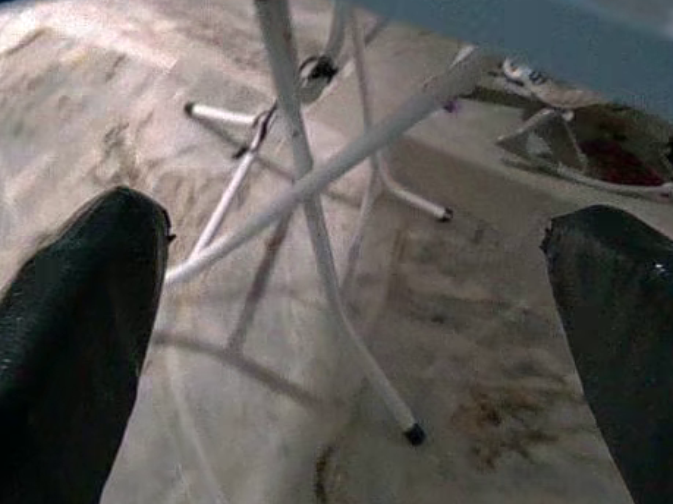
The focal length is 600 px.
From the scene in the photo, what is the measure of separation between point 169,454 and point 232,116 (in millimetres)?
650

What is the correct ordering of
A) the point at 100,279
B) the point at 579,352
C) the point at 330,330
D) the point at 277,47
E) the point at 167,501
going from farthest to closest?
the point at 330,330, the point at 167,501, the point at 277,47, the point at 579,352, the point at 100,279

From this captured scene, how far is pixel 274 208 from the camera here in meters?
0.706

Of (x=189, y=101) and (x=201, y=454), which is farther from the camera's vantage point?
(x=189, y=101)

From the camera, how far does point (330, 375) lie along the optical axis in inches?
38.11

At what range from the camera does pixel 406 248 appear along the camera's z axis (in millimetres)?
1179

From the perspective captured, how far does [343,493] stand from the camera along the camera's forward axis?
87.0 cm

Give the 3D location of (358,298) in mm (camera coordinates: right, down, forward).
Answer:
(38, 81, 1073)

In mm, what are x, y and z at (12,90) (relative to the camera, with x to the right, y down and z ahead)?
(-650, -324, 1146)

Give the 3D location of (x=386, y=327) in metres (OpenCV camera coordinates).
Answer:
(0.086, 0.130, 1.053)

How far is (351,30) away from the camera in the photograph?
2.930 feet

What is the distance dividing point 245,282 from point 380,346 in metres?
0.255

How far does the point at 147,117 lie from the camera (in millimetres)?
1203

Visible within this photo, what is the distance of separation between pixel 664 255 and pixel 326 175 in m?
0.591

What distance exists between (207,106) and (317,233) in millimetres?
644

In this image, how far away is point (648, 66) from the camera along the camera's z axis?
0.304 m

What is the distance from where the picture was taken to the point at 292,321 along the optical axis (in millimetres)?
1008

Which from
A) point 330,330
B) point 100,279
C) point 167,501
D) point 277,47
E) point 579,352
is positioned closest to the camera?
point 100,279

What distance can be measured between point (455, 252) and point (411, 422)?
40.5 centimetres

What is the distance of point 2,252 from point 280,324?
463 millimetres

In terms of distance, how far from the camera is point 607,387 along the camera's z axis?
8.5 centimetres

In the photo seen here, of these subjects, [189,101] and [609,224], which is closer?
[609,224]

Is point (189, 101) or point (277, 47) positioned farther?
point (189, 101)
